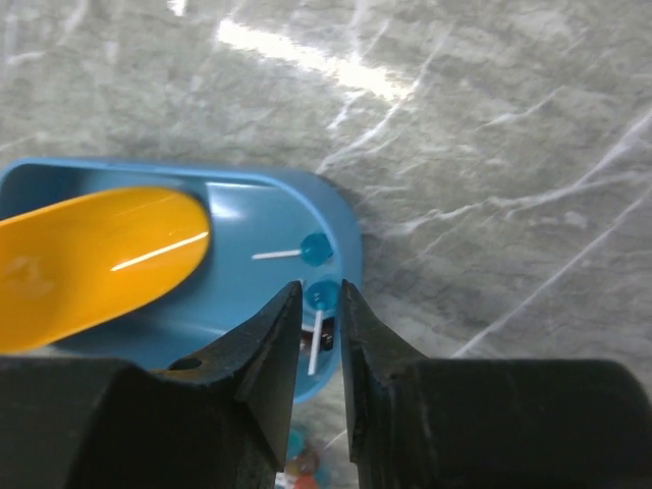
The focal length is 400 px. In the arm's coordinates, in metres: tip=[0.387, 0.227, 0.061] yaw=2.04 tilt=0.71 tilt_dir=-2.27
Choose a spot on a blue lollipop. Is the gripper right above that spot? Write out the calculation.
Blue lollipop: at (323, 297)
Where the gripper would land: (355, 259)
Error right in the image ≈ -0.011 m
Error up in the image ≈ -0.016 m
Image right, in the arm's axes = (cos(yaw), sin(yaw)) = (cos(2.04), sin(2.04)) = (-0.452, 0.892)
Image up, in the arm's axes = (-sin(yaw), cos(yaw)) = (-0.892, -0.452)
Move = error right * image right + error up * image up = -0.011 * (-0.452, 0.892) + (-0.016) * (-0.892, -0.452) = (0.019, -0.003) m
Target = tip + move = (0.387, 0.227) + (0.019, -0.003) = (0.406, 0.224) m
Distance to move = sqrt(0.019^2 + (-0.003)^2) = 0.019 m
Lined up (within 0.02 m)? 0.019 < 0.02, so yes
